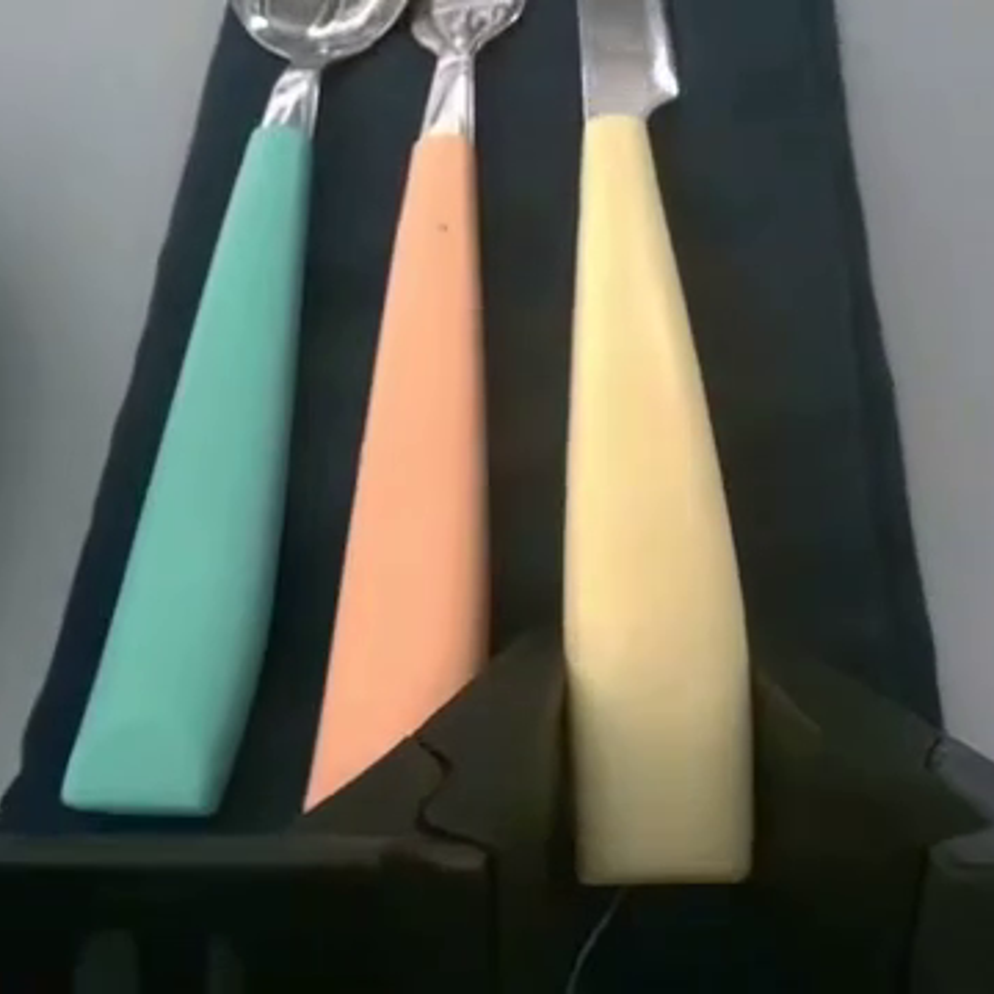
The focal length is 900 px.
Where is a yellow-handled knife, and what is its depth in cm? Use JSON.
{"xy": [636, 473], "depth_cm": 10.0}
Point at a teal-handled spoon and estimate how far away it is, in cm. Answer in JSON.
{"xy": [197, 525], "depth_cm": 11.5}
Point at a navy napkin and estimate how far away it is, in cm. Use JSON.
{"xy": [860, 329], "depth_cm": 12.4}
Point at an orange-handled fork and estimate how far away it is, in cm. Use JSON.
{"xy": [410, 473], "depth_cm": 11.4}
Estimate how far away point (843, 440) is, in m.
0.117
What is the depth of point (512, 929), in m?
0.065
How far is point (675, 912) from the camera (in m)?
0.094
